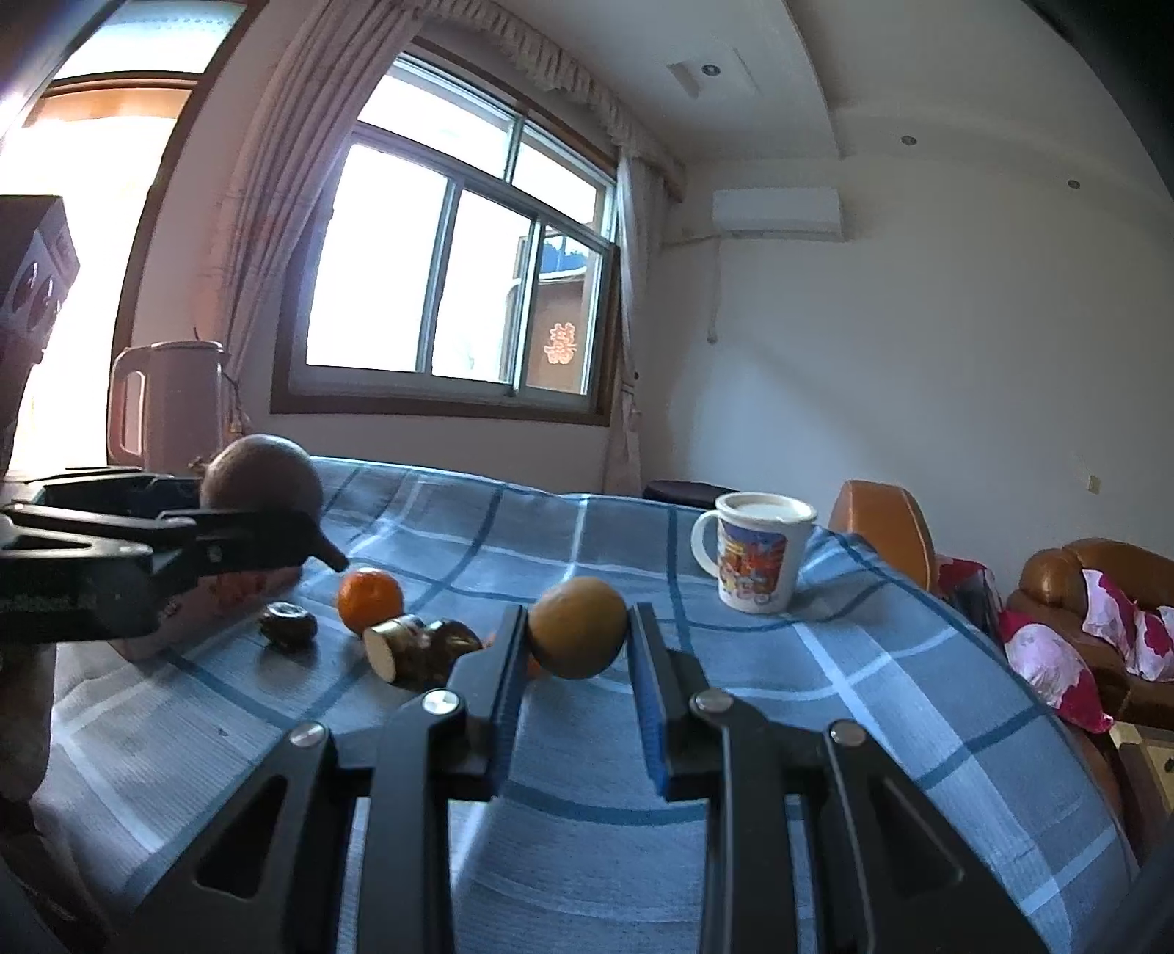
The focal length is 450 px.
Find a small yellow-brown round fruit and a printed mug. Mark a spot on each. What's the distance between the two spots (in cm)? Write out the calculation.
Small yellow-brown round fruit: pixel (580, 617), depth ≈ 10.9 cm
Printed mug: pixel (764, 531), depth ≈ 36.0 cm
Gap in the image plane ≈ 16.2 cm
Depth gap = 36.0 - 10.9 = 25.1 cm
Straight-line distance = sqrt(gap in the image plane^2 + depth gap^2) = sqrt(16.2^2 + 25.1^2) = 29.9 cm
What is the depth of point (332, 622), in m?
0.276
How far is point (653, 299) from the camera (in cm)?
265.3
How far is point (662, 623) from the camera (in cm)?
35.2
